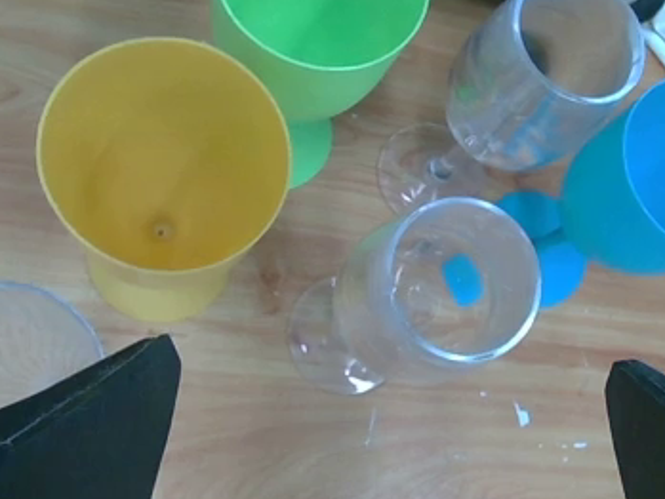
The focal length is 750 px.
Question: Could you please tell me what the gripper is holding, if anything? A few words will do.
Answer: Nothing, it's empty

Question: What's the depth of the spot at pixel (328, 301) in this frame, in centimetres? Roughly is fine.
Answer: about 43 cm

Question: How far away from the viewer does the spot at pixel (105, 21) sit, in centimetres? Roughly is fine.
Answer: about 43 cm

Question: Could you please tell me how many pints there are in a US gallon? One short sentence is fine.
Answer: There are eight US pints in a US gallon.

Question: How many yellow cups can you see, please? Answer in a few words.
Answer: Just one yellow cup

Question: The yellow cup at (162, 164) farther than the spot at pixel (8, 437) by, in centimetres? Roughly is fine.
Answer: about 24 cm

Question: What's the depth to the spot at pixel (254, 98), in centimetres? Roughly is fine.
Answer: about 27 cm

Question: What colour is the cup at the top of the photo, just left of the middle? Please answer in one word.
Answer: Green

